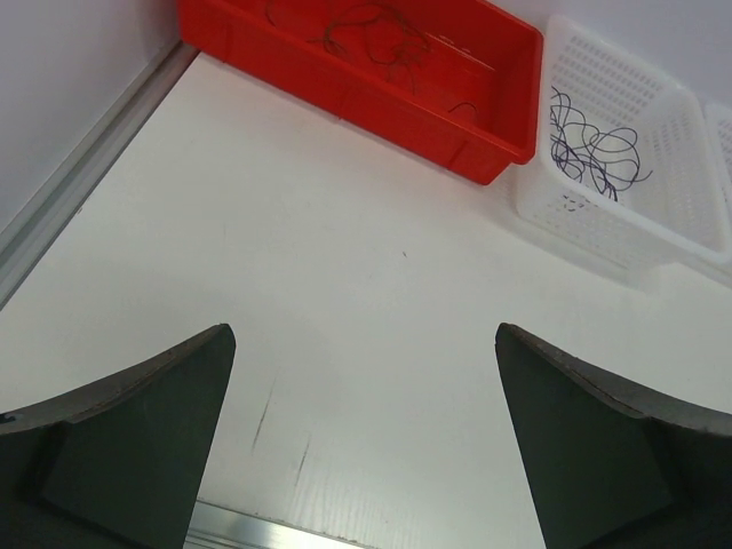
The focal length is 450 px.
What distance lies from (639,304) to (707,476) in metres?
0.592

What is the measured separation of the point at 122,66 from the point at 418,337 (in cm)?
41.8

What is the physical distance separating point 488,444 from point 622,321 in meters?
0.258

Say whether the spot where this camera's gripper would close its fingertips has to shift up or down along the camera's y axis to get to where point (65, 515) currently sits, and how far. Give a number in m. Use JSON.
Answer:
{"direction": "down", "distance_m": 0.019}

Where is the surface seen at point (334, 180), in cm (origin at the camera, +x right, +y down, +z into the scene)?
(-3.7, -11.1, 49.4)

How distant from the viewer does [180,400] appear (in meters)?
0.108

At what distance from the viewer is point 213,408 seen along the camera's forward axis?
130 mm

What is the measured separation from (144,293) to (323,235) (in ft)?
0.567

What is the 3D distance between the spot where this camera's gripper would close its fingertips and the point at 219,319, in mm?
264

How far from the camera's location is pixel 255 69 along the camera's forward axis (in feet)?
1.669

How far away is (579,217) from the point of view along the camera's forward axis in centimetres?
50.4

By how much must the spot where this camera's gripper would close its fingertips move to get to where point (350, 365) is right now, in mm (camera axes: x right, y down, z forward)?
(-14, 58, 252)

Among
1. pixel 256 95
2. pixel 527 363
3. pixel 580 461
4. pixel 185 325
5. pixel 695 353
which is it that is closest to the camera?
pixel 580 461

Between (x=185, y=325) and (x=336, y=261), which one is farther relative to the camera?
(x=336, y=261)

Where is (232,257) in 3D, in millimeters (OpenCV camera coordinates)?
(-124, -22, 411)

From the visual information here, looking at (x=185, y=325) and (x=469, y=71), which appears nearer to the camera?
(x=185, y=325)

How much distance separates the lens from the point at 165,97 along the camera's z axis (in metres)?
0.474

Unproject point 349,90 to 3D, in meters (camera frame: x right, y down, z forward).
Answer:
(-0.021, -0.210, 0.493)

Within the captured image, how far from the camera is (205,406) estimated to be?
12.4 centimetres

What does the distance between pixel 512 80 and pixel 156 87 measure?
0.470 m

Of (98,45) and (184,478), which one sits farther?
(98,45)

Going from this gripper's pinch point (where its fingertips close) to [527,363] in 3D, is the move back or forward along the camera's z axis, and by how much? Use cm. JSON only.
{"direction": "back", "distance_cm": 2.8}

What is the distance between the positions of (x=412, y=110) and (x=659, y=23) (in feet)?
1.402

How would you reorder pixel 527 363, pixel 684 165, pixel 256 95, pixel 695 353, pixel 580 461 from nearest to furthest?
1. pixel 580 461
2. pixel 527 363
3. pixel 256 95
4. pixel 695 353
5. pixel 684 165

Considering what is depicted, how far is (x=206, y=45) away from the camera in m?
0.498

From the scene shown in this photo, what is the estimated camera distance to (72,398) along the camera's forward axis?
86 millimetres

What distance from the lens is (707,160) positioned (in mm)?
589
